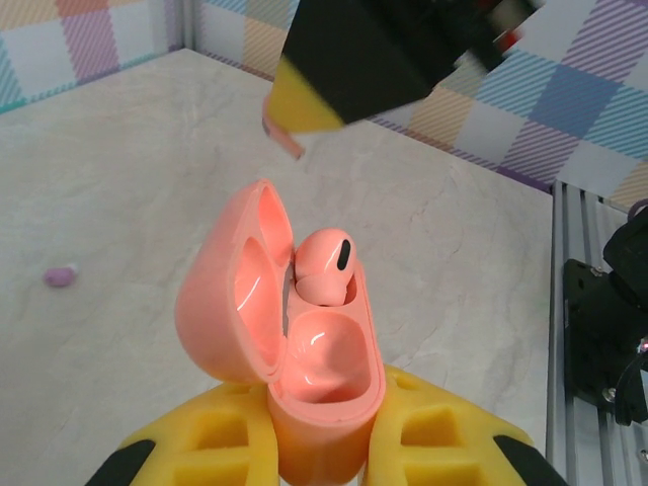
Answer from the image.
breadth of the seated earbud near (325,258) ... 0.6 inches
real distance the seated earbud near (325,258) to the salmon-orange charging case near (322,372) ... 1.0 inches
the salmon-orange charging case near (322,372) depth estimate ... 3.0 inches
